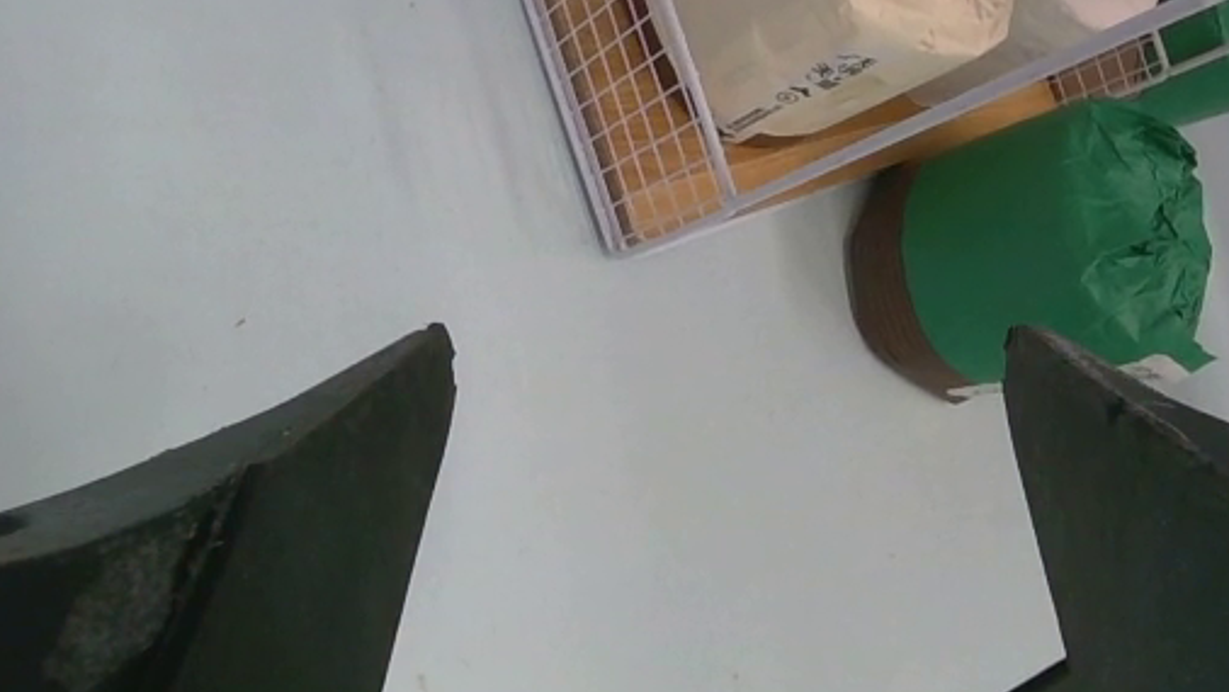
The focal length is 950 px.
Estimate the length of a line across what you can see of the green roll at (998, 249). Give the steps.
Physical span ≈ 14.7 cm
Endpoints: (851, 265), (1204, 229)
Span in the image = sqrt((1204 - 851)^2 + (265 - 229)^2) = 355 px
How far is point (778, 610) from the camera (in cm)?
37.3
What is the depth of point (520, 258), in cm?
34.3
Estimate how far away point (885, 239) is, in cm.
41.8
